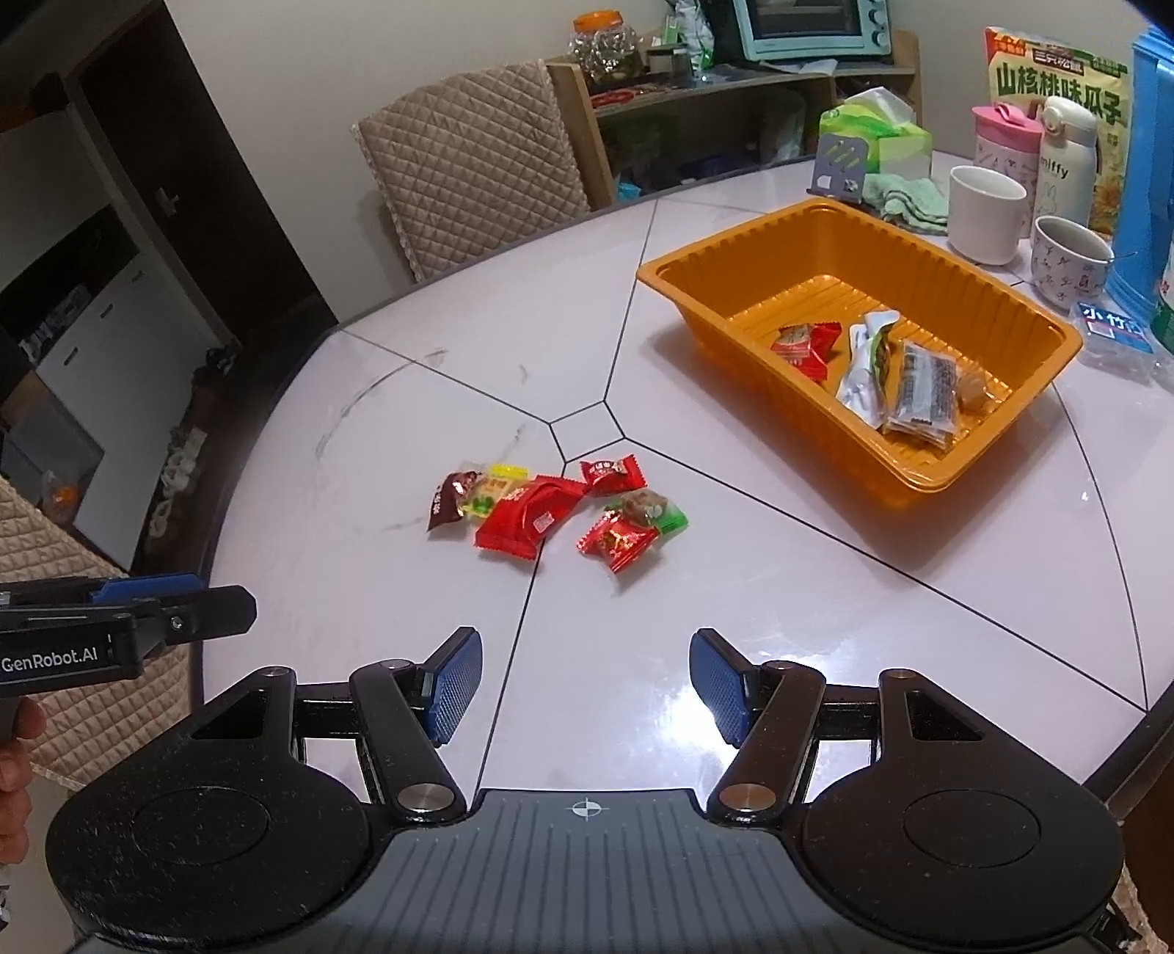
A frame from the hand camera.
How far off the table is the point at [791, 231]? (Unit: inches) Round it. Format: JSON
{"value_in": 2}
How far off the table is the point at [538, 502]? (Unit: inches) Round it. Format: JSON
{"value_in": 1}
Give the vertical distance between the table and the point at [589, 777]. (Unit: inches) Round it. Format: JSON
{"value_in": 0}
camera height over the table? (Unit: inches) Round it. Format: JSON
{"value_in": 11}
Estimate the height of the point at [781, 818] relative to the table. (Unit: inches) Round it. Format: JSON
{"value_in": 8}
